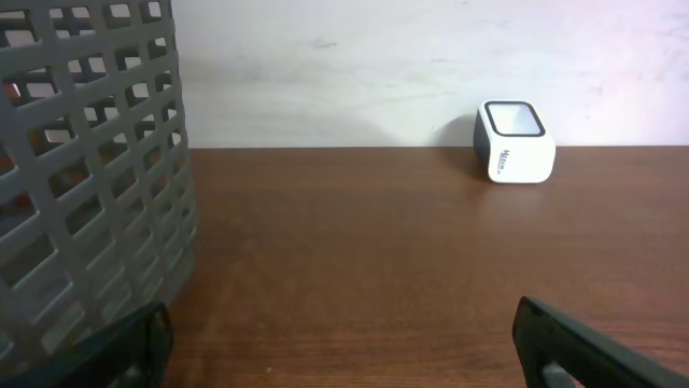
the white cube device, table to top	8.6 centimeters
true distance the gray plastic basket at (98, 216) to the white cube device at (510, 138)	47.9 centimeters
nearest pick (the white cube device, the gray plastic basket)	The gray plastic basket
